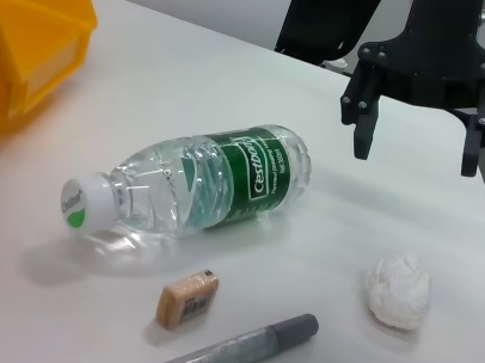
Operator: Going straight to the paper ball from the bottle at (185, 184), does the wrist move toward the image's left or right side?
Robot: Right.
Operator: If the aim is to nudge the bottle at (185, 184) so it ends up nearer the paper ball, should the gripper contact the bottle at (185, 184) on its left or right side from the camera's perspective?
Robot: Left.
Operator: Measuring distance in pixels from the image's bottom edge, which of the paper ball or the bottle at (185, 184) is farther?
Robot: The bottle.
